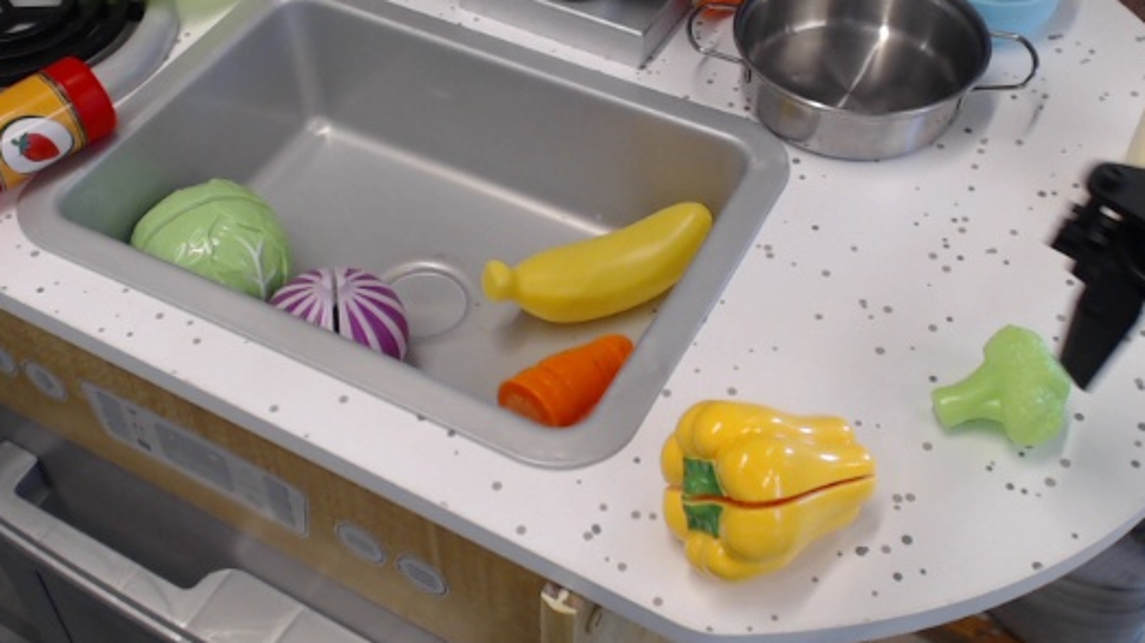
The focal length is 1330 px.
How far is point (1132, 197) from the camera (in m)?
0.34
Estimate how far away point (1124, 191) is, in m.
0.34
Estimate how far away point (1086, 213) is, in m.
0.35
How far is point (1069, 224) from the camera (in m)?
0.35
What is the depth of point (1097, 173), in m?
0.34
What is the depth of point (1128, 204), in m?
0.34
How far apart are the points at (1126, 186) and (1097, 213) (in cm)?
1.1
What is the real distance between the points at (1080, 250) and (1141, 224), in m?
0.02
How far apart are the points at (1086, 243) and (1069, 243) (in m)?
0.005
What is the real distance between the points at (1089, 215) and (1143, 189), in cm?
1.5
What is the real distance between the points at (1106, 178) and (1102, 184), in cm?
0.3
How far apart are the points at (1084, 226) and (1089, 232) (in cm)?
0.2
